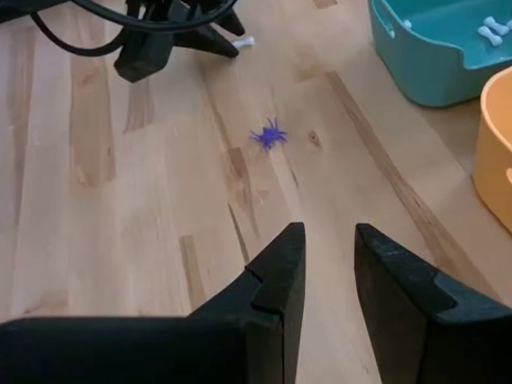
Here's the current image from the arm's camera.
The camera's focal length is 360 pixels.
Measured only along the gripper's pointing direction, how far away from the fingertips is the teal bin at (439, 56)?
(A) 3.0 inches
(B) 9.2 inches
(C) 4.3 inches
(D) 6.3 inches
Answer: (D)
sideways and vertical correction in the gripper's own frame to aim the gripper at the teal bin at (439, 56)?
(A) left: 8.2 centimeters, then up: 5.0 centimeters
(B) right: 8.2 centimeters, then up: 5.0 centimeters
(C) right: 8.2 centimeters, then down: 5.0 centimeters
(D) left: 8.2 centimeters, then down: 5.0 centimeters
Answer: (B)
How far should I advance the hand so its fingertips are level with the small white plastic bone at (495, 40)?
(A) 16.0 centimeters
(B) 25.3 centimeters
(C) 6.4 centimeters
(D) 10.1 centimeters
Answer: (B)
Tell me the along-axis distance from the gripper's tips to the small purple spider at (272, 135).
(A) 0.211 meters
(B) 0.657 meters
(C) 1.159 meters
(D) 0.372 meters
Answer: (A)
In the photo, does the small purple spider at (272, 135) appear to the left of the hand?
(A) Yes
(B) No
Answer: (A)
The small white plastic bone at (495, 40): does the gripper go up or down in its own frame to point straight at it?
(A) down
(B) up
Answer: (B)
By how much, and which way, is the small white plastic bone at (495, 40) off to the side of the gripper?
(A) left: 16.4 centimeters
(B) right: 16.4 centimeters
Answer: (B)
